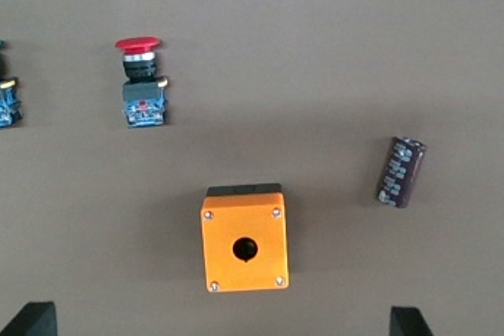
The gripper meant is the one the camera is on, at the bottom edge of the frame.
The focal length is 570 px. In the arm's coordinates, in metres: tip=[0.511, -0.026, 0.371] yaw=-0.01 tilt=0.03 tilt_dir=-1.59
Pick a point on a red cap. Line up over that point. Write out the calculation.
Red cap: at (134, 46)
Spot straight below the gripper: (250, 117)
Error right in the image ≈ -0.100 m
Error up in the image ≈ 0.069 m
Image right, in the arm's axes = (cos(yaw), sin(yaw)) = (cos(-0.01), sin(-0.01)) = (1.000, -0.010)
Image up, in the arm's axes = (-sin(yaw), cos(yaw)) = (0.010, 1.000)
Move = error right × image right + error up × image up = -0.100 × (1.000, -0.010) + 0.069 × (0.010, 1.000) = (-0.099, 0.070) m
Goal = tip + move = (0.511, -0.026) + (-0.099, 0.070) = (0.412, 0.044) m
Distance to move = √((-0.099)² + 0.070²) = 0.121 m
Lined up already (within 0.02 m)? 0.121 ≥ 0.02, so no
